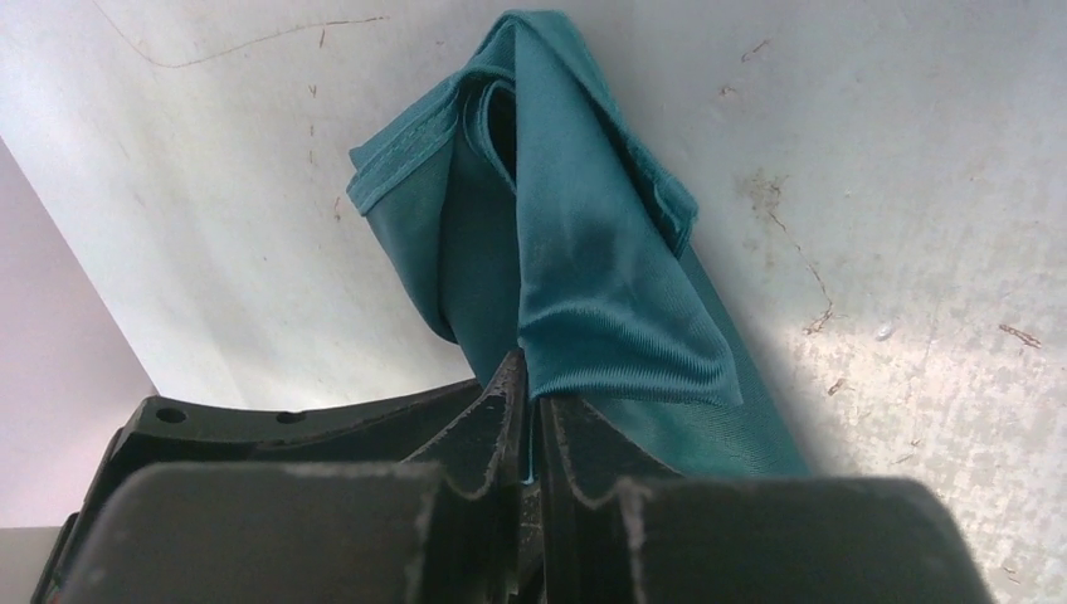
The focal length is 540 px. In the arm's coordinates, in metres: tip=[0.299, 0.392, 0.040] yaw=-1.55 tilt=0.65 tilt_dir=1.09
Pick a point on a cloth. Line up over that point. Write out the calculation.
Cloth: at (524, 206)
Going straight down, the gripper lands at: (578, 319)
Error right in the picture ≈ -0.004 m
Error up in the picture ≈ 0.044 m
Picture right, in the arm's axes = (cos(yaw), sin(yaw)) = (cos(-1.55), sin(-1.55)) = (0.021, -1.000)
Picture up, in the arm's axes = (-sin(yaw), cos(yaw)) = (1.000, 0.021)
Move = error right × picture right + error up × picture up = -0.004 × (0.021, -1.000) + 0.044 × (1.000, 0.021) = (0.044, 0.005) m
Goal = tip + move = (0.299, 0.392) + (0.044, 0.005) = (0.343, 0.397) m
Length of the move = √(0.044² + 0.005²) = 0.044 m
Lined up already (within 0.02 m)? 0.044 ≥ 0.02, so no
